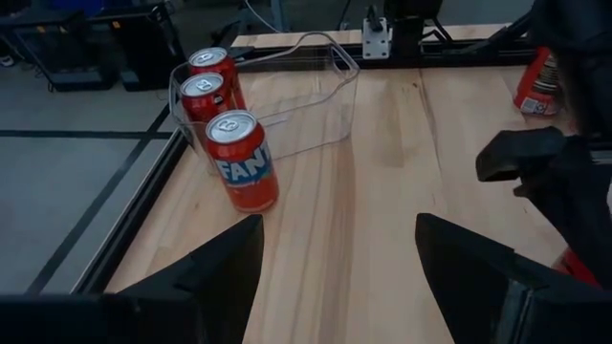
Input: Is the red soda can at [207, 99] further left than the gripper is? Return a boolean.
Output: true
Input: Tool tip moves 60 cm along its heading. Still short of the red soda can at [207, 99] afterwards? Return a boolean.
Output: false
